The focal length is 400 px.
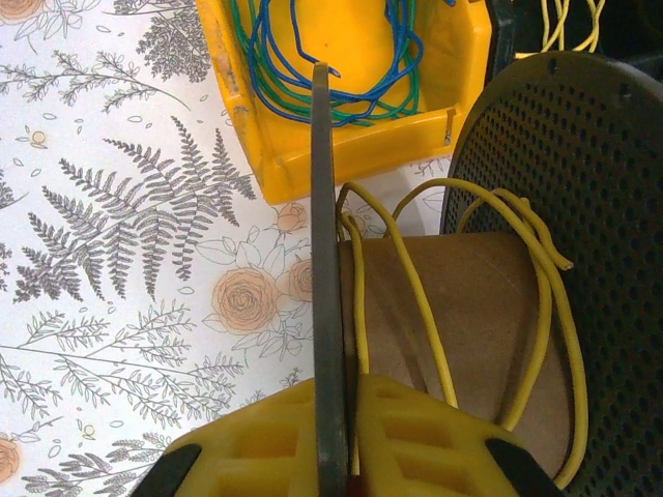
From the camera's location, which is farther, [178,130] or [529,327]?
[178,130]

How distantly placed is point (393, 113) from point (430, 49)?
0.040 meters

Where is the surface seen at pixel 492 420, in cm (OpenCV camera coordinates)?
(3.9, 4.3, 10.0)

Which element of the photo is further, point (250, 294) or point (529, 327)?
point (250, 294)

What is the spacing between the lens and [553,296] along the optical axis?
0.105m

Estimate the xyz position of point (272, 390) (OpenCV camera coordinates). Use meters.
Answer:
(-0.038, 0.086, 0.245)

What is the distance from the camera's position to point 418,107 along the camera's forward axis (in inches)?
9.67

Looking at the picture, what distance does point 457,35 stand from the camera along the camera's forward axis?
0.614 ft

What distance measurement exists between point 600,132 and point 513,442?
71mm

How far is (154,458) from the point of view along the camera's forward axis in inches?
9.52

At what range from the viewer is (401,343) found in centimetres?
10.5

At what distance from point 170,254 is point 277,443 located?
19.7 cm

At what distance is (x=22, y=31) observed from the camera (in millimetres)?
245

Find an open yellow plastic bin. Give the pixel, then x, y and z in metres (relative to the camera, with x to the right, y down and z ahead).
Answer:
[383,155], at (0.026, -0.050, 0.217)

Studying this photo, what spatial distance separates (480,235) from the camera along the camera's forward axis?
0.409ft

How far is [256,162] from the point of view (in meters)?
0.194

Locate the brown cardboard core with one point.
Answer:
(487, 310)

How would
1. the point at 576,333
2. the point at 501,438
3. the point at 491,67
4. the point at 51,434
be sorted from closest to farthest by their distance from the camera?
the point at 501,438, the point at 576,333, the point at 491,67, the point at 51,434

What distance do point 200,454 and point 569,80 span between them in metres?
0.115
